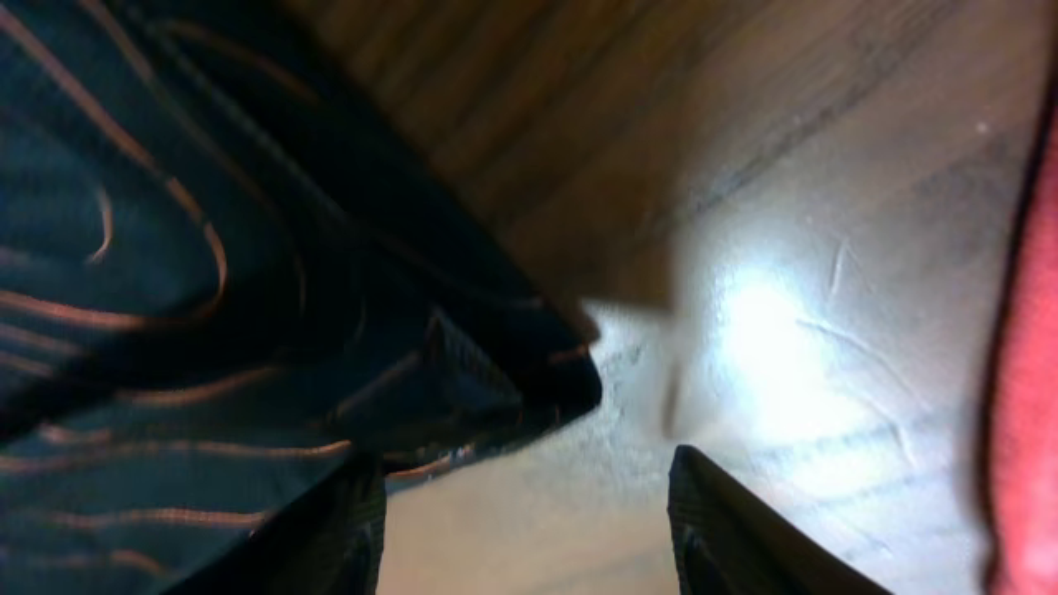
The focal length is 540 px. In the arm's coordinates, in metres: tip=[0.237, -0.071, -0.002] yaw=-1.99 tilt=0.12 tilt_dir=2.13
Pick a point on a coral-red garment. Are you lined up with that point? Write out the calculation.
Coral-red garment: pixel (1027, 389)
Spot straight below the gripper: (527, 441)
Offset right in the picture ≈ 0.078 m
Offset up in the picture ≈ 0.024 m
Picture right, in the arm's axes = (cos(yaw), sin(yaw)) = (cos(-1.99), sin(-1.99)) = (-0.407, -0.913)
Picture up, in the arm's axes = (-sin(yaw), cos(yaw)) = (0.913, -0.407)
Move = offset right * picture right + offset up * picture up = 0.078 * (-0.407, -0.913) + 0.024 * (0.913, -0.407) = (-0.010, -0.081) m
Target = tip + move = (0.237, -0.071) + (-0.010, -0.081) = (0.227, -0.152) m
Distance to move = sqrt((-0.010)^2 + (-0.081)^2) = 0.082 m
Lined up (within 0.02 m)? 0.082 >= 0.02, so no
